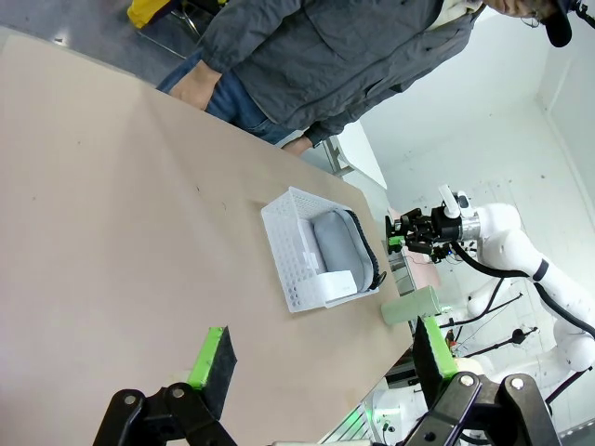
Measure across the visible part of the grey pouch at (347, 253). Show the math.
Actual span ≈ 18.8 cm
Endpoints: (326, 212), (366, 290)
Span in pixels = √((366 − 326)² + (290 − 212)²) = 88 px
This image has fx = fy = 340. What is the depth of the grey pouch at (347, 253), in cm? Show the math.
Distance = focal length × actual span ÷ span in pixels = 340 × 18.8 ÷ 88 = 72.6 cm
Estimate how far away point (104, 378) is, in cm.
26.0
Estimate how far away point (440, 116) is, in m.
2.84
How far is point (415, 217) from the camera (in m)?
0.81
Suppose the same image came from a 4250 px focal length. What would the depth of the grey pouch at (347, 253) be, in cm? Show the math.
Distance = focal length × actual span ÷ span in pixels = 4250 × 18.8 ÷ 88 = 908.0 cm
